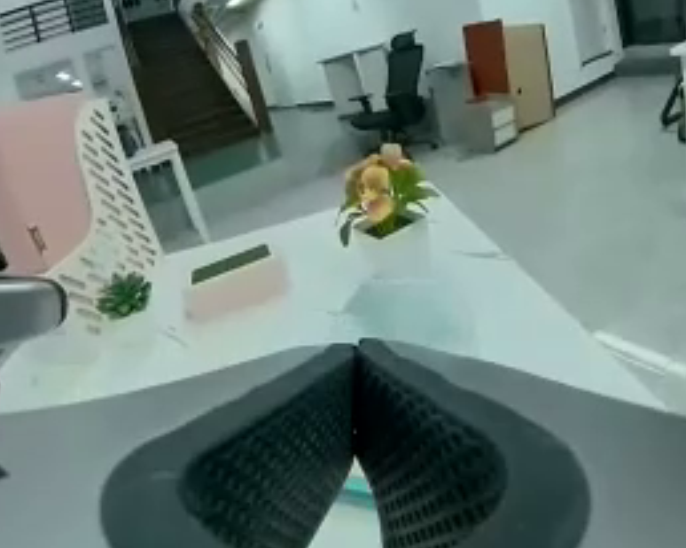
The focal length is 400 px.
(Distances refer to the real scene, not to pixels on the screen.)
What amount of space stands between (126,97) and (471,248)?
14.959 ft

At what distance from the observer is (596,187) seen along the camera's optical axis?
76.50 inches

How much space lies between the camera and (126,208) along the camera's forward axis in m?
0.60

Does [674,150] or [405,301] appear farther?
[674,150]

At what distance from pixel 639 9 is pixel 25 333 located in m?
5.47

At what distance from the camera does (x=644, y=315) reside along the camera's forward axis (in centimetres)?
118.7

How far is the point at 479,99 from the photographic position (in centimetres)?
284.8

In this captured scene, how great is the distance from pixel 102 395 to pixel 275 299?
0.753 ft

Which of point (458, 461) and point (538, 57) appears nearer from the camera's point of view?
point (458, 461)

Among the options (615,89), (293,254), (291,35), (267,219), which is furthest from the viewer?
(291,35)

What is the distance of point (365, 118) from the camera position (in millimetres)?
3318

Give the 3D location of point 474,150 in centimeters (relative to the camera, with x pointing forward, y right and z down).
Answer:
(301.9, 106.8, -95.5)

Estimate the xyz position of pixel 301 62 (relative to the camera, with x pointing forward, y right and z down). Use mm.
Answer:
(4749, -578, -2737)

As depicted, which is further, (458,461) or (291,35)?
(291,35)

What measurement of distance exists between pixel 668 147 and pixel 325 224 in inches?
98.40

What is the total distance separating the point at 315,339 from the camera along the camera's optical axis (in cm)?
43.4

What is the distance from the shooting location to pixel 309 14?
4377 mm

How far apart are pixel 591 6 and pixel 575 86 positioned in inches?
42.18

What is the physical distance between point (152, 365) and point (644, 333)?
4.397 ft

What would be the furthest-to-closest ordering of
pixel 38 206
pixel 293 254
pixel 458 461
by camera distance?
pixel 293 254 → pixel 38 206 → pixel 458 461

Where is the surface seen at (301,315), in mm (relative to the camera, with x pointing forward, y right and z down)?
(477, -47, 48)

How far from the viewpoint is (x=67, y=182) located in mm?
478

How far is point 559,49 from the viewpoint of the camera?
10.431ft
